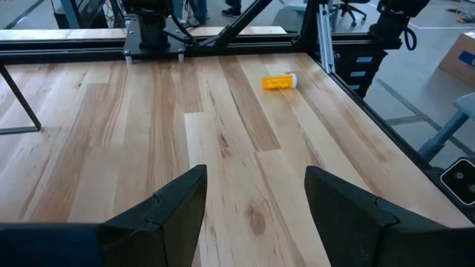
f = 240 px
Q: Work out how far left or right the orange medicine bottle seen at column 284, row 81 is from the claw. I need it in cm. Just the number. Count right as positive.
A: 7.5
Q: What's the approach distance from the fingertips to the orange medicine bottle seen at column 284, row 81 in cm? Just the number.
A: 36.8
